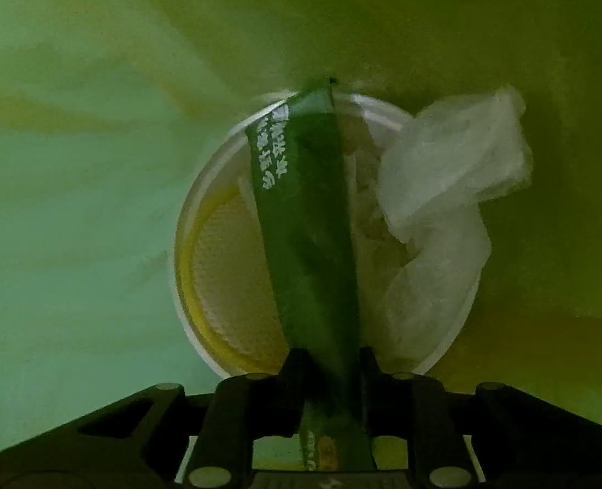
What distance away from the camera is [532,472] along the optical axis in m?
0.05

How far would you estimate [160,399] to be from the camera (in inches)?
3.33

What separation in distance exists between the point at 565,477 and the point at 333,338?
0.09 meters

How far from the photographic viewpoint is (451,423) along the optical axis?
72mm

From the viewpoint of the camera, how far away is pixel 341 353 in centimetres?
12.8

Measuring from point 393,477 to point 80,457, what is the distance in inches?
2.10

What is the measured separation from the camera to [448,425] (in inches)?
2.80

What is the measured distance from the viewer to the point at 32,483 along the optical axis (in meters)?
0.05

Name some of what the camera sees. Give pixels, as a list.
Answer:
- green bin (24, 220)
- long dark green wrapper (311, 242)
- white cup (227, 285)

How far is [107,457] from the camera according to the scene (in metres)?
0.06

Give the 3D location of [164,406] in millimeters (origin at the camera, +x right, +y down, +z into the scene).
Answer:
(-31, 35, 82)

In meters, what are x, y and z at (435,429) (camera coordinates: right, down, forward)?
(0.026, 0.036, 0.070)

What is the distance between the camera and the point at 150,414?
3.02 inches
